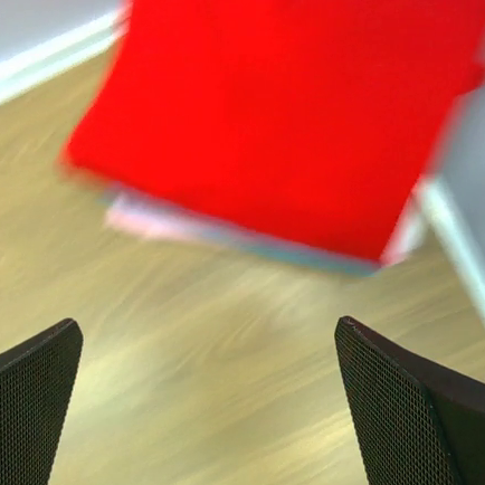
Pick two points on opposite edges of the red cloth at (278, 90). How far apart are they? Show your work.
Real span ~ 22.9 cm
Endpoints: (122, 48), (439, 134)
Span in the image = sqrt((439 - 122)**2 + (134 - 48)**2) = 328 px
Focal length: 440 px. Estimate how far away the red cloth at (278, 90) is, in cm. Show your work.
Distance from the camera = focal length * real span / span in the image = 440 * 22.9 / 328 = 30.7 cm
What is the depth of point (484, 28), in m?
0.26
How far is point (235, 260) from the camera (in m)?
0.38
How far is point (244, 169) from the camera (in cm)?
30.4
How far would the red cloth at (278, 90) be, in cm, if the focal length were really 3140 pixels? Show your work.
Distance from the camera = focal length * real span / span in the image = 3140 * 22.9 / 328 = 219.2 cm
